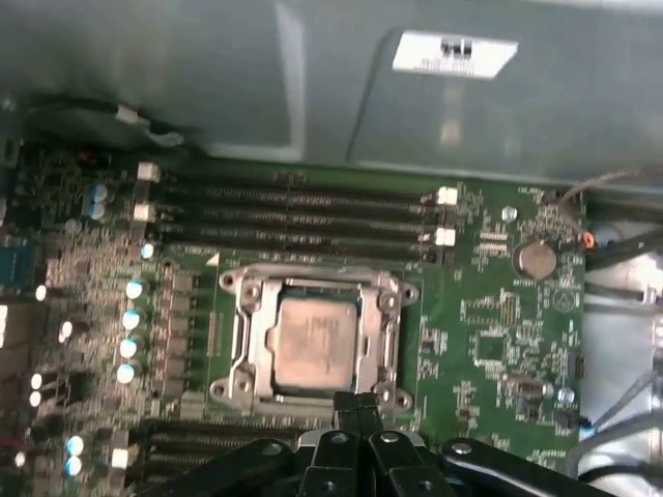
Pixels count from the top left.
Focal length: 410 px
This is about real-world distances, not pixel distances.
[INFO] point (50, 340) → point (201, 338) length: 7.5 cm
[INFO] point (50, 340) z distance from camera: 20.4 cm
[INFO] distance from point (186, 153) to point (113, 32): 9.8 cm
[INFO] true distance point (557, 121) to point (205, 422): 20.4 cm
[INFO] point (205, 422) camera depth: 20.5 cm
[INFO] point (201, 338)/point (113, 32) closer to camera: point (113, 32)
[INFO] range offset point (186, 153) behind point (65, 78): 6.9 cm
